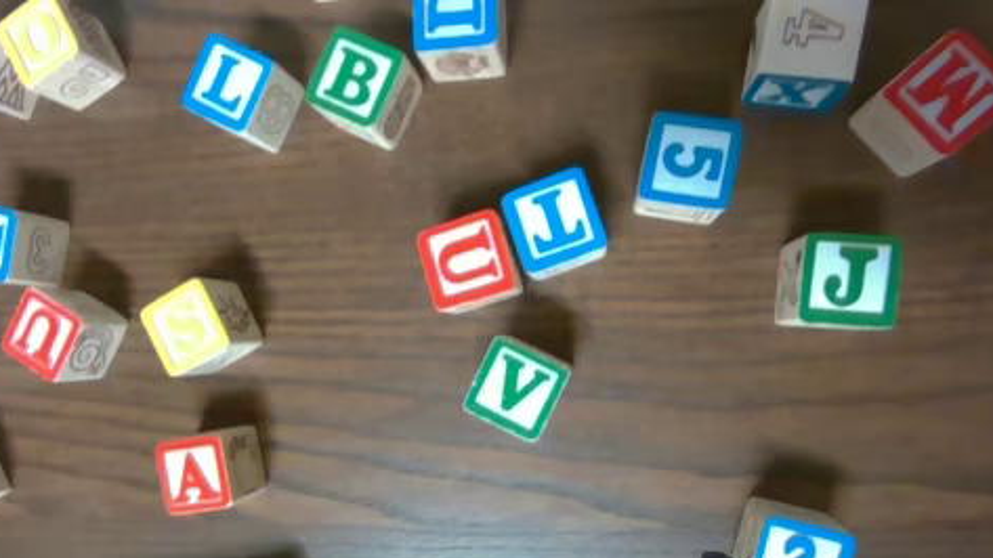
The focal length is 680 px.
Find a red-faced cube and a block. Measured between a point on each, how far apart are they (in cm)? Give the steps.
Red-faced cube: pixel (465, 244), depth ≈ 24.4 cm
Block: pixel (956, 91), depth ≈ 21.2 cm
Offset in the image plane ≈ 16.1 cm
Depth offset = 24.4 - 21.2 = 3.2 cm
Distance = √(offset in the image plane² + depth offset²) = √(16.1² + 3.2²) = 16.4 cm
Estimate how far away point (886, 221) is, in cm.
24.6
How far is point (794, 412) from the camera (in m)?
0.26
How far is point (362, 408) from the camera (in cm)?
28.6
